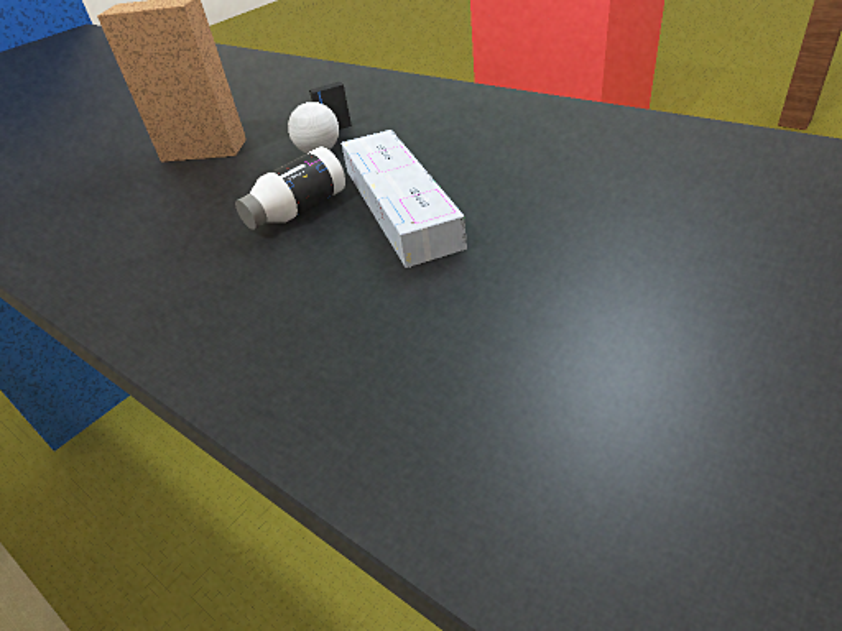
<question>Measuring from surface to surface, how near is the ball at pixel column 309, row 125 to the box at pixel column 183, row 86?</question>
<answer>7.6 cm.</answer>
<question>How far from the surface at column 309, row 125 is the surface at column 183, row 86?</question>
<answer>15.0 cm.</answer>
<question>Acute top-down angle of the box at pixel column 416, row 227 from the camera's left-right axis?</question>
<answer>70 deg.</answer>
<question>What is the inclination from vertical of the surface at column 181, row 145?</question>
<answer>0 deg.</answer>
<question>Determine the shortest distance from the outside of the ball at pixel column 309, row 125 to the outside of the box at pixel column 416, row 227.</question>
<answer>4.1 cm.</answer>
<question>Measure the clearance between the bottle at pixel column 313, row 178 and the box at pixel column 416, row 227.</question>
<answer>1.2 cm.</answer>
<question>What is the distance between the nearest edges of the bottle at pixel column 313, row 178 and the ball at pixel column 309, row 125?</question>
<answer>5.2 cm.</answer>
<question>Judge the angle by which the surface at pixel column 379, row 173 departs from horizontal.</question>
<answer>0 deg.</answer>
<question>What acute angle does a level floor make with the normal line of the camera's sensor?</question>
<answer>41 deg.</answer>
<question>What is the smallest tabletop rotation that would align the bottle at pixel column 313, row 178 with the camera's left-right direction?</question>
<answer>46 deg.</answer>
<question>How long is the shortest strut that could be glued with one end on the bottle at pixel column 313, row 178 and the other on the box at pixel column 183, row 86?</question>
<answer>14.7 cm.</answer>
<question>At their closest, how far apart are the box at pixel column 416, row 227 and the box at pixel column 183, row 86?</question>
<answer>15.9 cm.</answer>
